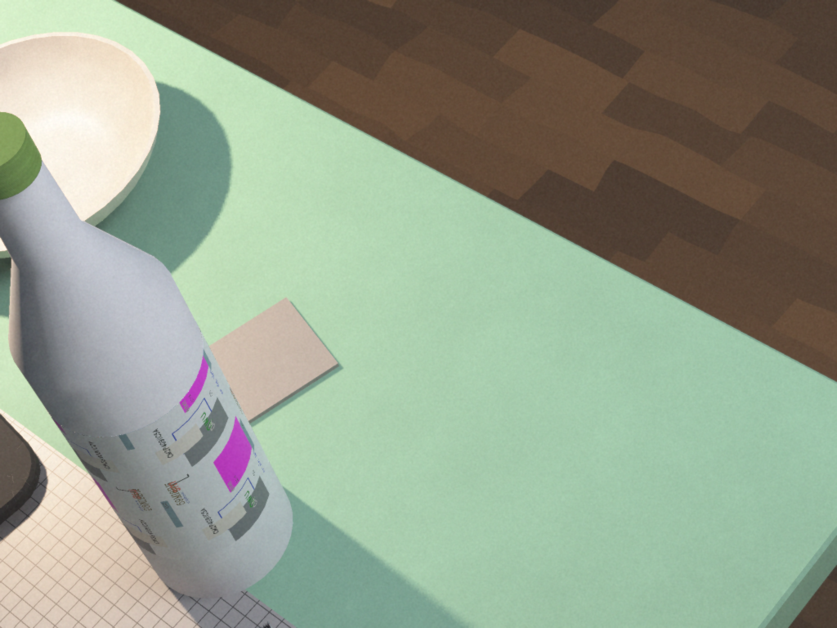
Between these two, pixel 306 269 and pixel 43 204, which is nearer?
pixel 43 204

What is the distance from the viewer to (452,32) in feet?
6.872

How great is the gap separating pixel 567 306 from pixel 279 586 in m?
0.210

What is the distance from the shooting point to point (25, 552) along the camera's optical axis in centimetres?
98.7

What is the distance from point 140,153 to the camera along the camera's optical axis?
3.648 feet

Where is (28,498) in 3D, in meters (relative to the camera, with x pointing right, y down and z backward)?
(-0.203, 0.096, -1.003)

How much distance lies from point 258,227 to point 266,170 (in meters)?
0.042

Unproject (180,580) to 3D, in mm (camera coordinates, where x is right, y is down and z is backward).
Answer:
(-116, 130, -937)

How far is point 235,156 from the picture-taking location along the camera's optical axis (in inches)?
44.05

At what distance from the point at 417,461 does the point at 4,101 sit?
1.233 feet

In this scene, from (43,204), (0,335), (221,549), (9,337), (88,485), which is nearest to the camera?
(43,204)

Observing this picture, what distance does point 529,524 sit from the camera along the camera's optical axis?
93.3 cm

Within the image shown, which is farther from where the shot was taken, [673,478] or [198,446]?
[673,478]

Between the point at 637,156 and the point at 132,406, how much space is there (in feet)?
3.898

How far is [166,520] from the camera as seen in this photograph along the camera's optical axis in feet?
2.906

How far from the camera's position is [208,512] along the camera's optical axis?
889mm

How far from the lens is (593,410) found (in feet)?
3.161
